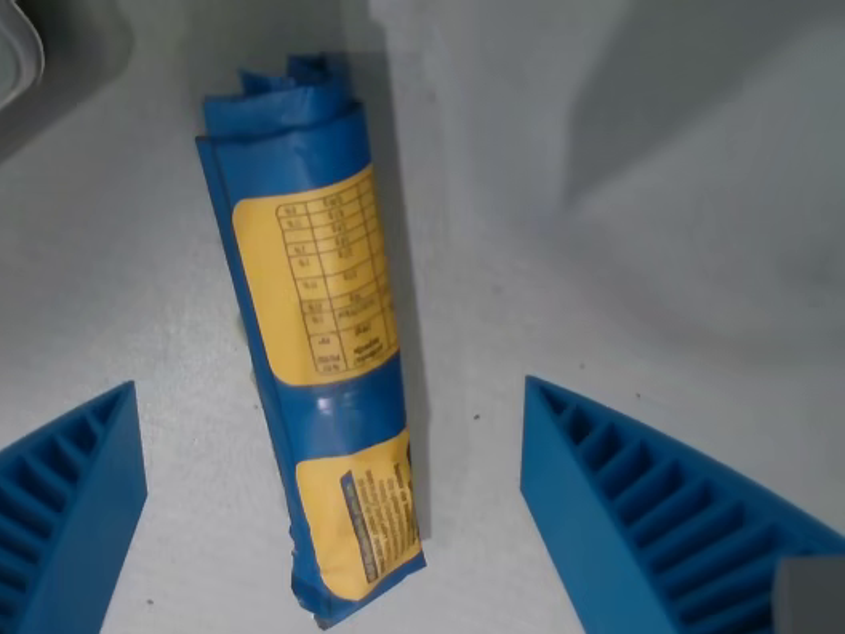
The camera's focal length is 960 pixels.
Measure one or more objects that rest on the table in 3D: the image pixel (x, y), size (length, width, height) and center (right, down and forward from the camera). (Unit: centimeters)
blue rolled plastic package: [287, 160], [14.7, 3.8, 2.9], [-2.6, 1.1, 25.2] cm

